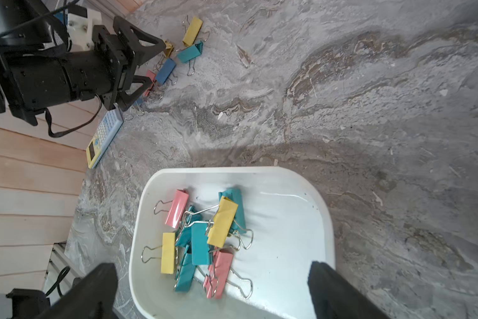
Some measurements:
the blue clip at (166, 70) fingertip range: 43cm.
the pink clip at (223, 259) lateral offset from jaws: 1cm right.
fingertips to the white storage box at (288, 219) along approach axis: 12cm.
the pink clip at (223, 259) forward offset from the fingertips along the approach axis: 11cm.
the yellow clip at (225, 215) horizontal offset from tool tip: 1cm right.
fingertip plane to the yellow clip at (225, 215): 13cm.
